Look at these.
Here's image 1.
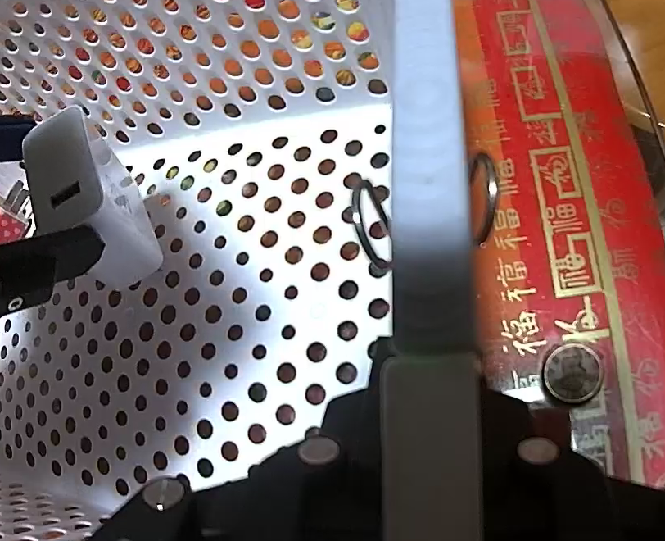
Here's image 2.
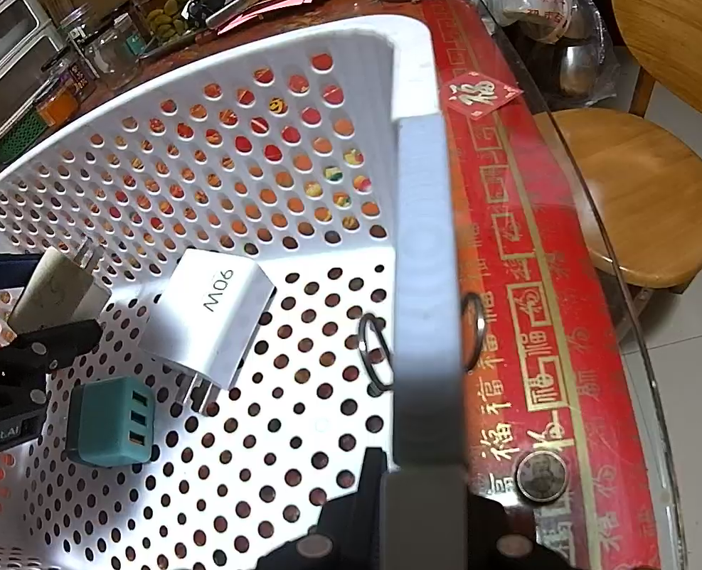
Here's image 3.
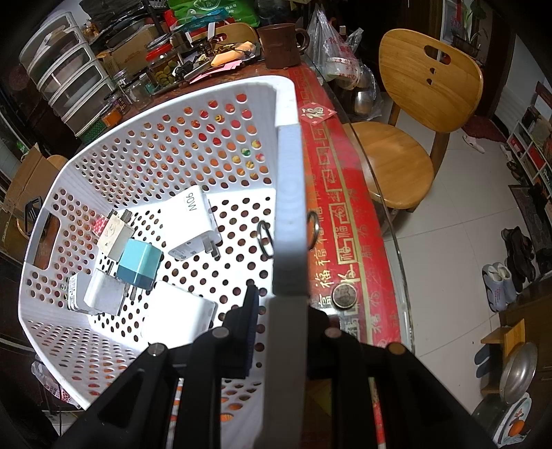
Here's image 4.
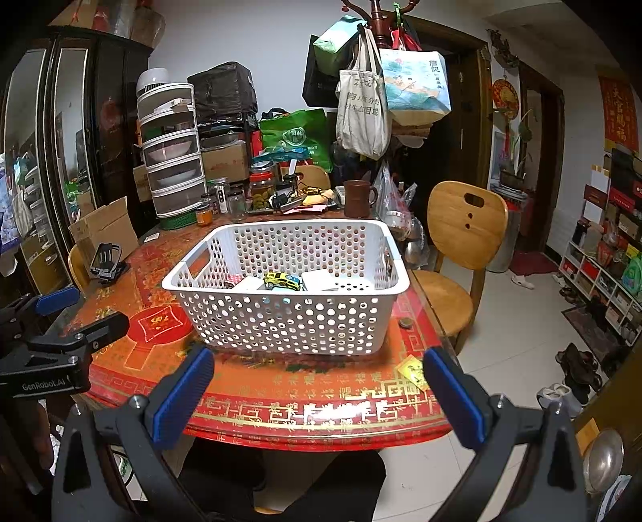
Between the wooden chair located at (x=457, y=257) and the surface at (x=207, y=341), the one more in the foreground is the surface at (x=207, y=341).
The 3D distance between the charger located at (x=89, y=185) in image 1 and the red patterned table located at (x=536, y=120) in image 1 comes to 7.1 inches.
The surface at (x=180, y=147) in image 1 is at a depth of 9.5 inches.
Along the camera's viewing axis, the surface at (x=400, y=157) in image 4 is 41.9 inches out.
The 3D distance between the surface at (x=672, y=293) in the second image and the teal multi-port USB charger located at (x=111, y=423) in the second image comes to 45.9 inches.
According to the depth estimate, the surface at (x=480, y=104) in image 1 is 8.3 inches from the camera.
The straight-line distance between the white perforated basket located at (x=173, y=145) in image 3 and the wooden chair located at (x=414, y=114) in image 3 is 32.3 inches.
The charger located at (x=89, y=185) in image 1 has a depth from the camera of 6.1 inches.
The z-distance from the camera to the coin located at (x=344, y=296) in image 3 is 6.5 inches.
